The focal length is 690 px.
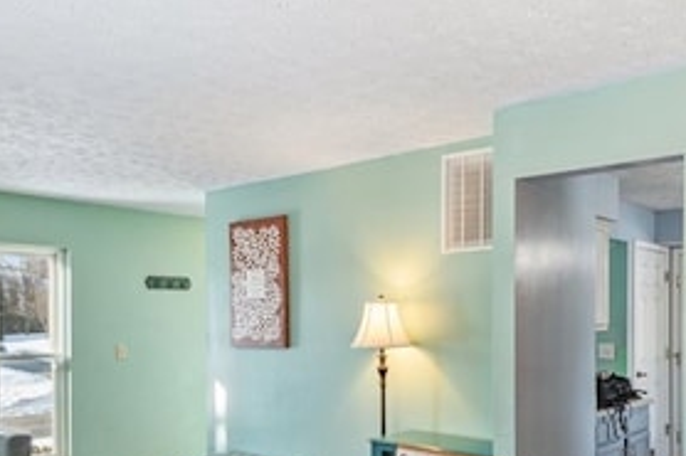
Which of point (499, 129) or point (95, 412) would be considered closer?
point (499, 129)

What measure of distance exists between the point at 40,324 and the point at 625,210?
4.92 meters

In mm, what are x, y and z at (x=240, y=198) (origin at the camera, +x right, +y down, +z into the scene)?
(-731, -195, 5361)

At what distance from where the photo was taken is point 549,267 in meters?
3.50

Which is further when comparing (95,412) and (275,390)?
(95,412)

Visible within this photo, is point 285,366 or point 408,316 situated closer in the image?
point 408,316

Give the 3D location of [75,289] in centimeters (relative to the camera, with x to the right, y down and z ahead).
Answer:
(-217, 54, 601)

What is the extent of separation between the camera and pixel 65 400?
19.3 ft

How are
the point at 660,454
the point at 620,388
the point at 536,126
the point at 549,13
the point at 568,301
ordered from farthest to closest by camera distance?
the point at 660,454
the point at 620,388
the point at 568,301
the point at 536,126
the point at 549,13

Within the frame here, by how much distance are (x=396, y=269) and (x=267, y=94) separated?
1487mm

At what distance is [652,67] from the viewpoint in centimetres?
266

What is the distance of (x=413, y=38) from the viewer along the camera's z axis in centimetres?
250

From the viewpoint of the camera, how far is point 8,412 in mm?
5708

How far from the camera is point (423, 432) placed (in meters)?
3.90

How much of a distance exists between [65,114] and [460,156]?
2000 mm

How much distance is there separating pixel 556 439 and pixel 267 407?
225cm

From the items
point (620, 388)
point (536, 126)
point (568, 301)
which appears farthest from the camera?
point (620, 388)

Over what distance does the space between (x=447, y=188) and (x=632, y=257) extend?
8.20 ft

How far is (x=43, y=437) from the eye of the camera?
5820 mm

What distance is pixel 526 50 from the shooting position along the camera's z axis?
2.56 metres

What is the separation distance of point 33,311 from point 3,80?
330 cm

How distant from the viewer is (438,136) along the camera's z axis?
3856 mm

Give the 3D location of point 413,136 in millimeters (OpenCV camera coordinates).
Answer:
(407, -487, 3860)
